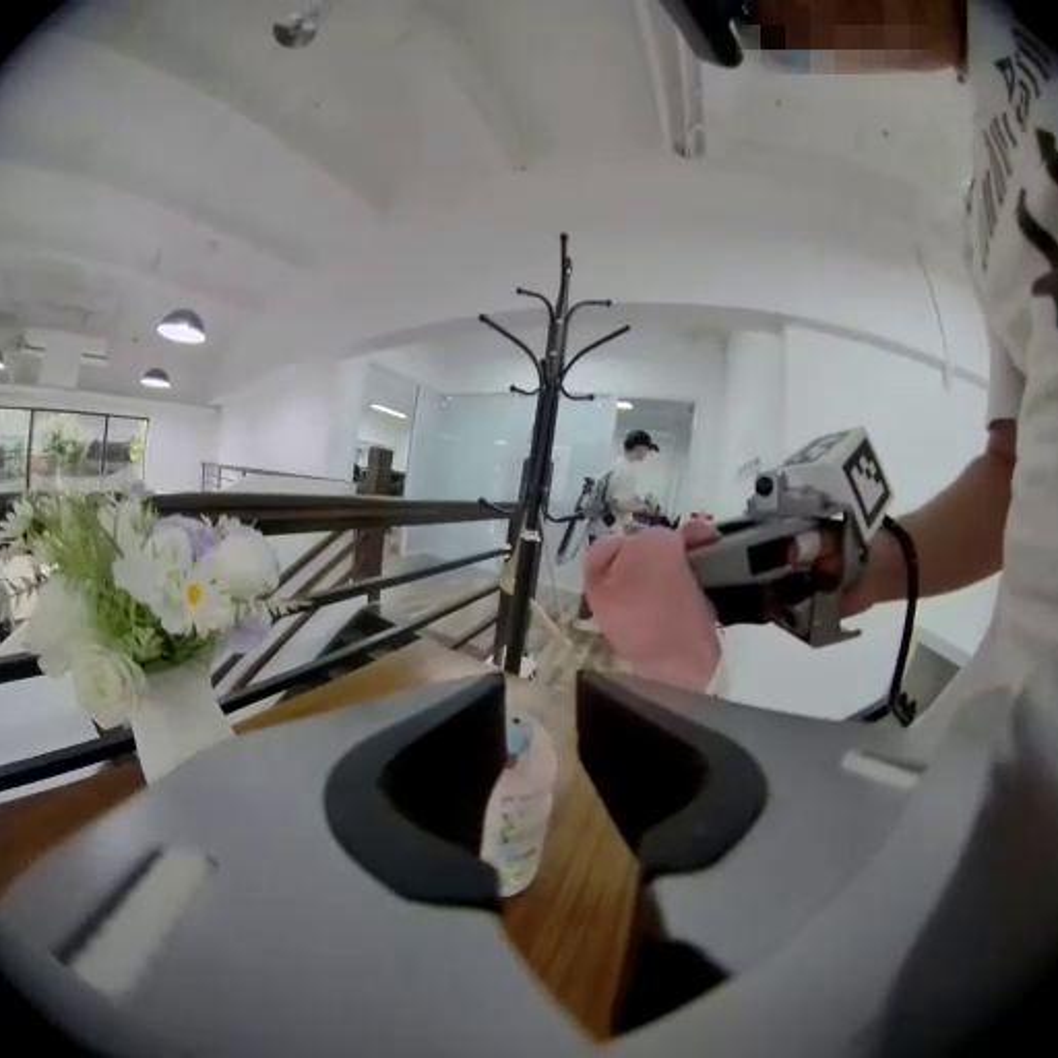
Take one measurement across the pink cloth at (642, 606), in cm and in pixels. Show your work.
True span ≈ 7.3 cm
Edge pixels: (592, 607), (710, 605)
Span in pixels = √((710 − 592)² + (607 − 605)²) = 118 px
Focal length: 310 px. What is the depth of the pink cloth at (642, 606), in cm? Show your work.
Depth = focal length × true span / span in pixels = 310 × 7.3 / 118 = 19.2 cm
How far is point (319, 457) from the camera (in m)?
2.833
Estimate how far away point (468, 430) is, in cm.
397.7
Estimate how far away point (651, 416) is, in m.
3.665
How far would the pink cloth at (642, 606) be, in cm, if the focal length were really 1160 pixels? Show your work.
Depth = focal length × true span / span in pixels = 1160 × 7.3 / 118 = 71.8 cm
